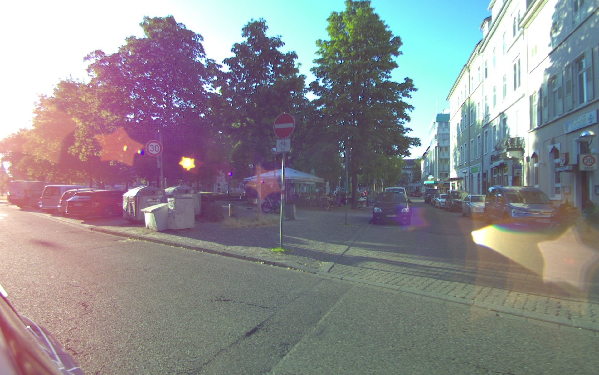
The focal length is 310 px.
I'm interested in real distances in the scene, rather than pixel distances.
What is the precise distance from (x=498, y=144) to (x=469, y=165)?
1164 centimetres

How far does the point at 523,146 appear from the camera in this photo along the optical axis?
22.7 m

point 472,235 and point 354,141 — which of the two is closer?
point 472,235

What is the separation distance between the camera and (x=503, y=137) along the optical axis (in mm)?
27354

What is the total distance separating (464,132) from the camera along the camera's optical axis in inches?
1649

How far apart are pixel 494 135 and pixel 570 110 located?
14684 millimetres

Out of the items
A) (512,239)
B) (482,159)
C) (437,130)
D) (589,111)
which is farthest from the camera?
(437,130)

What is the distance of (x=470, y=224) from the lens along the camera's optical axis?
1444 centimetres

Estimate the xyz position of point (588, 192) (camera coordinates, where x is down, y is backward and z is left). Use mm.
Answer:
(278, -15792, -14879)

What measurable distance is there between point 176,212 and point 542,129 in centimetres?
2230

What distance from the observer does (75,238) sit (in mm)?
10121

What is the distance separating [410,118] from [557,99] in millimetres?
8541

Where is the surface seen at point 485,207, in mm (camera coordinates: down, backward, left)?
(983, -15034, -9201)

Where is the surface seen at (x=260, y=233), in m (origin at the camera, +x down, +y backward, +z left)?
(1.46, -9.93, 1.09)

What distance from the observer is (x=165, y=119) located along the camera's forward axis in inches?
582

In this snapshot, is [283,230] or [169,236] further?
[283,230]

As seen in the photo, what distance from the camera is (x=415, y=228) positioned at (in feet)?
41.1

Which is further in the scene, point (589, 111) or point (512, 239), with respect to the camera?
point (589, 111)

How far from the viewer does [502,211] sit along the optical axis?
12.9 m

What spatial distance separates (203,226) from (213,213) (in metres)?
1.46

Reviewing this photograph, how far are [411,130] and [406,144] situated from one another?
1.15 metres

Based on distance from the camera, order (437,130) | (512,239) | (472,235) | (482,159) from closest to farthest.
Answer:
(512,239)
(472,235)
(482,159)
(437,130)

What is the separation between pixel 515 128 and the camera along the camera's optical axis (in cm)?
2453
